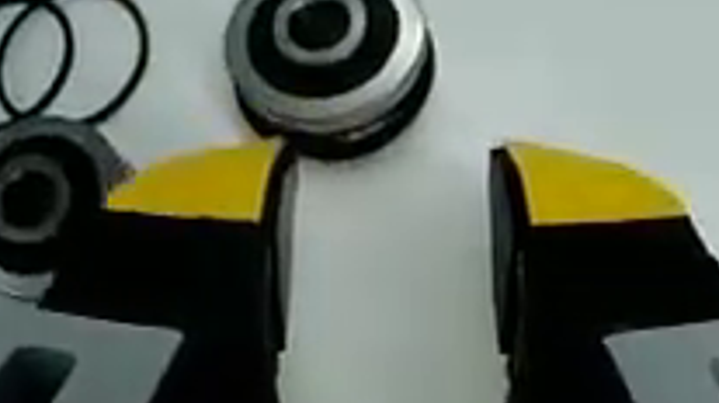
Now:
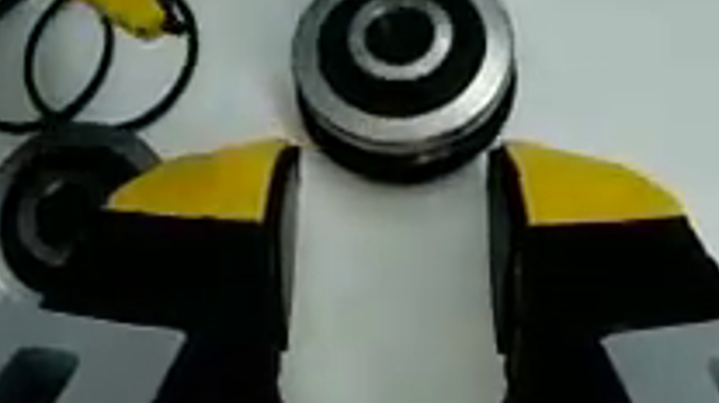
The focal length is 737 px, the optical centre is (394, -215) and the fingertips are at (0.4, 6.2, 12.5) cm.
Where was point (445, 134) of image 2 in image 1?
[363, 111]
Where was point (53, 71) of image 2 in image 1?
[20, 74]
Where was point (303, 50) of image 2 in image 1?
[235, 41]
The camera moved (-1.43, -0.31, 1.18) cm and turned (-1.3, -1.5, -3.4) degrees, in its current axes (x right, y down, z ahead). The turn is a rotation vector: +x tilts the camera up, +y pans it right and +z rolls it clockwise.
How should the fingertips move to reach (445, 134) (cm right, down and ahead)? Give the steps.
Same point in image 1: (363, 111)
Lens distortion: too large to triangulate
Estimated depth ≈ 11.7 cm
Right of the camera ≈ 0.9 cm
Down from the camera ≈ 6.0 cm
Offset = (right, down, depth) − fingertips = (0.9, 6.0, 11.7) − (0.4, 6.2, 12.5) = (0.5, -0.2, -0.8) cm
Would the fingertips close on that exact spot? yes
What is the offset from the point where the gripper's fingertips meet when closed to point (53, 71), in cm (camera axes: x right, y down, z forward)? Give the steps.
Same point in image 1: (20, 74)
Lens distortion: too large to triangulate
Estimated depth ≈ 14.9 cm
Right of the camera ≈ -7.9 cm
Down from the camera ≈ 6.6 cm
Offset = (right, down, depth) − fingertips = (-7.9, 6.6, 14.9) − (0.4, 6.2, 12.5) = (-8.3, 0.4, 2.4) cm
Would the fingertips close on that exact spot? no
